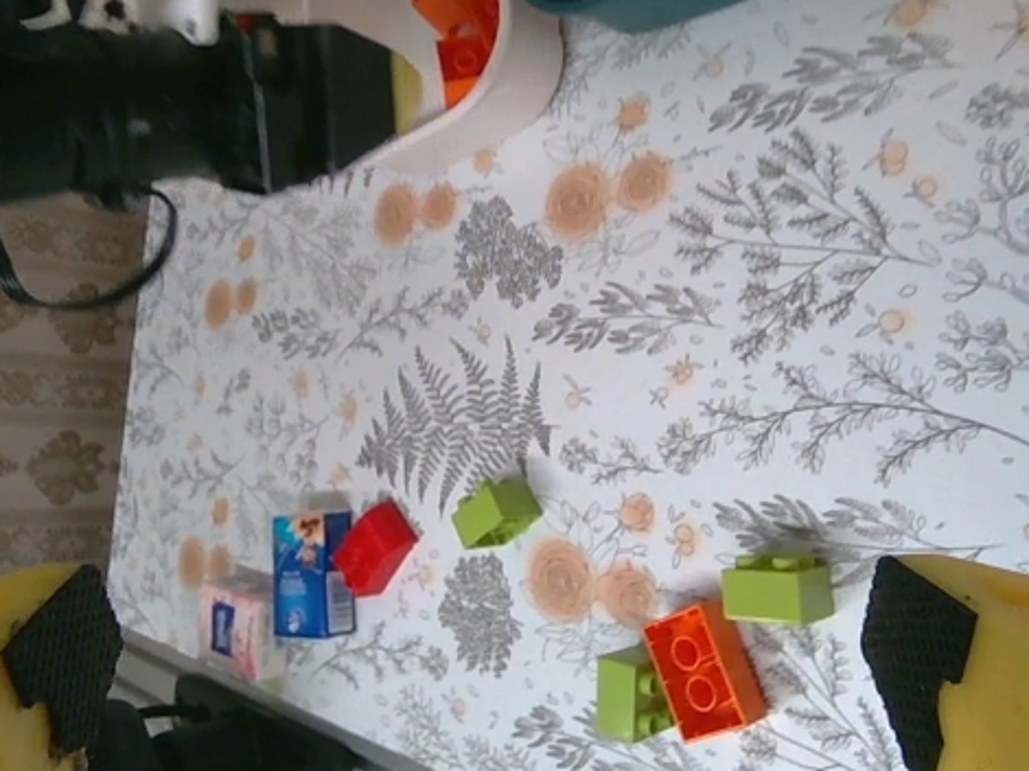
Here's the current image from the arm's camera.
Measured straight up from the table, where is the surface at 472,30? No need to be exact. 2 centimeters
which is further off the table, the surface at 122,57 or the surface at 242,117 The surface at 122,57
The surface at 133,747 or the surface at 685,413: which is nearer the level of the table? The surface at 685,413
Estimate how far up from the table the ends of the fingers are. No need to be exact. 28 centimeters
